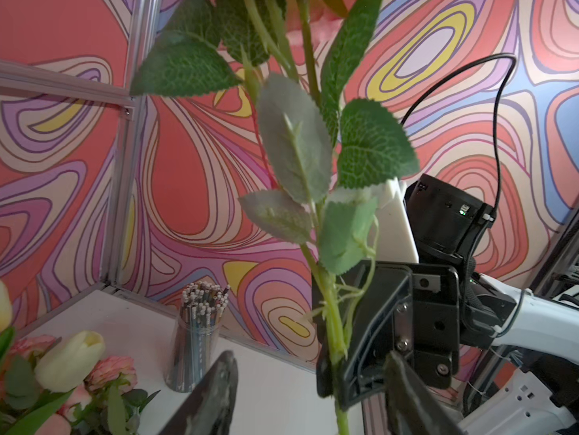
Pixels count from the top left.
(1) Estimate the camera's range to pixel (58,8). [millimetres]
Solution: 445 millimetres
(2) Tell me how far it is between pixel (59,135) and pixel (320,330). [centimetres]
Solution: 61.4 centimetres
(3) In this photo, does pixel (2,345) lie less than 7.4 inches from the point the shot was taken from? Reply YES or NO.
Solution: NO
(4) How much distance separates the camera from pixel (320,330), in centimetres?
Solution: 13.6 centimetres
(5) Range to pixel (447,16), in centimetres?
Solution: 48.3 centimetres
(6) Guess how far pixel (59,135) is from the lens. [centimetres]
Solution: 51.9 centimetres
